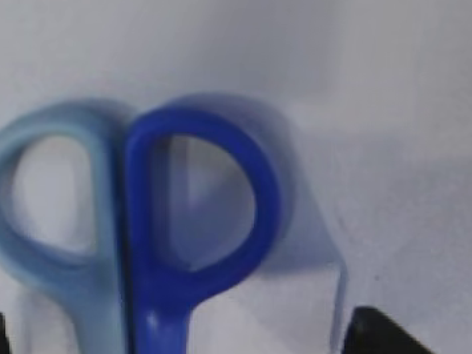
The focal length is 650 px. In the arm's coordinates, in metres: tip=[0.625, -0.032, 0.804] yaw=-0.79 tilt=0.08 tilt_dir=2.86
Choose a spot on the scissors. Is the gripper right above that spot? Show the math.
Scissors: at (137, 244)
Spot straight below the gripper: (172, 329)
Gap right in the image: about -0.006 m
Gap up in the image: about 0.020 m
Image right, in the arm's axes = (cos(yaw), sin(yaw)) = (cos(-0.79), sin(-0.79)) = (0.704, -0.710)
Image up, in the arm's axes = (-sin(yaw), cos(yaw)) = (0.710, 0.704)
Move = gap right * image right + gap up * image up = -0.006 * (0.704, -0.710) + 0.020 * (0.710, 0.704) = (0.010, 0.018) m
Target = tip + move = (0.625, -0.032) + (0.010, 0.018) = (0.635, -0.014) m
Length of the move = sqrt(0.010^2 + 0.018^2) = 0.021 m
Lined up (within 0.02 m)? 0.021 >= 0.02, so no
